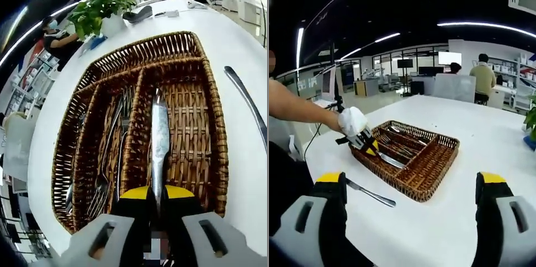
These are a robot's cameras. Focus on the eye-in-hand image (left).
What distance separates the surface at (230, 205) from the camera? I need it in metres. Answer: 0.075
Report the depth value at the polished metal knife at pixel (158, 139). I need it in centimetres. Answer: 12.7
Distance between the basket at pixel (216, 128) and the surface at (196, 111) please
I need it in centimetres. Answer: 5.9
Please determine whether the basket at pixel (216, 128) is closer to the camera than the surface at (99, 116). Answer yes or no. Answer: Yes.
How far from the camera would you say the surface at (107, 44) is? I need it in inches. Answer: 16.5
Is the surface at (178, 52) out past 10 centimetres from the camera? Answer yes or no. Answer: Yes.
